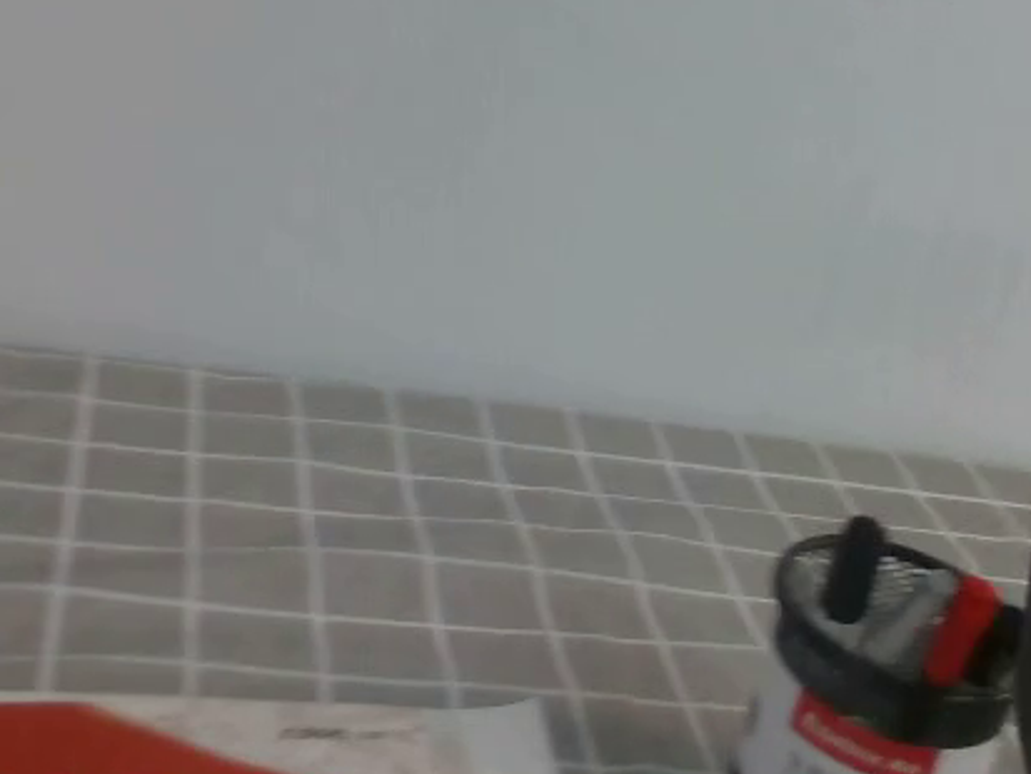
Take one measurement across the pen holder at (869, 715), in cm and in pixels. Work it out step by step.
True size ≈ 7.7 cm
Edge pixels: (761, 690), (994, 747)
Size in pixels = sqrt((994 - 761)^2 + (747 - 690)^2) = 240 px
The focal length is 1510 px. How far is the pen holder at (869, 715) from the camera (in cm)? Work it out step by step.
Distance from the camera = focal length * true size / size in pixels = 1510 * 7.7 / 240 = 48.4 cm
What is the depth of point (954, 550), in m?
0.775
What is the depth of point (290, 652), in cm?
57.8
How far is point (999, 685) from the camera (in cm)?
47.8
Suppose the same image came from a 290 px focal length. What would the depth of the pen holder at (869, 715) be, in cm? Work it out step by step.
Distance from the camera = focal length * true size / size in pixels = 290 * 7.7 / 240 = 9.3 cm
